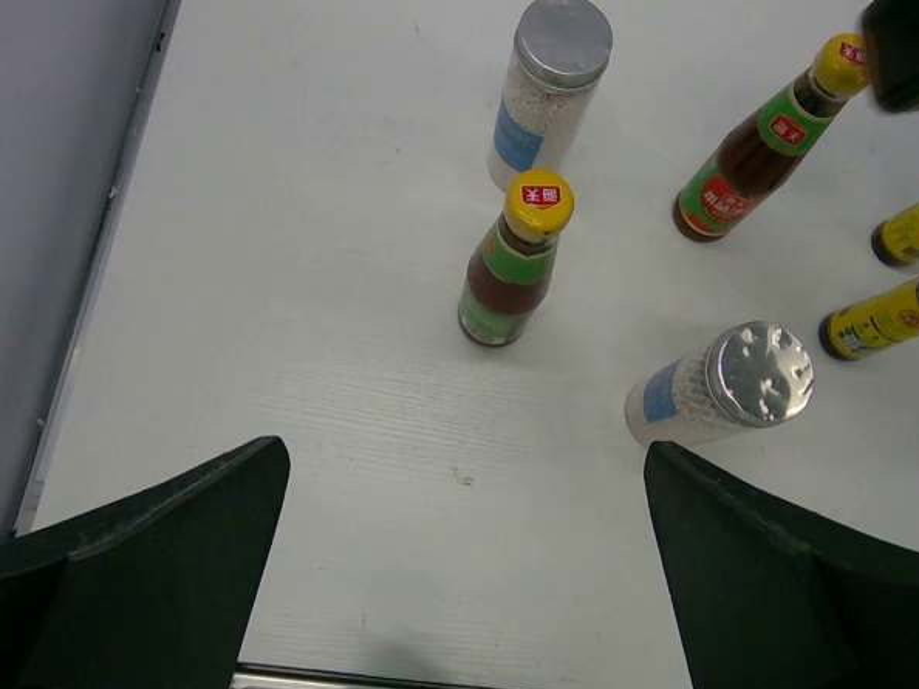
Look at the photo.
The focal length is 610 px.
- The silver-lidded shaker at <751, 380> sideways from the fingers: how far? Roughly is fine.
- 14 centimetres to the right
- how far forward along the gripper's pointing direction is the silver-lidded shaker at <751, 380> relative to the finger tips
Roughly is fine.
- 12 centimetres
